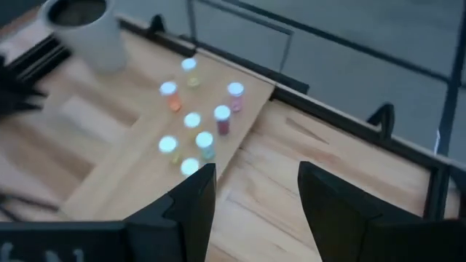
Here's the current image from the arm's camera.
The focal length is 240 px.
How big is the sideways gap from the hand to the white cap at <190, 164>, and which way?
Left 79 mm.
How big is the sideways gap from the hand to the bottle at <169, 89>, and which way?
Left 130 mm.
What forward distance along the gripper's pointing direction separates the fingertips from the bottle at <169, 89>?
314 mm.
How far does the TCP still need to travel forward to reach the level of the white cap at <190, 164>?
211 mm.
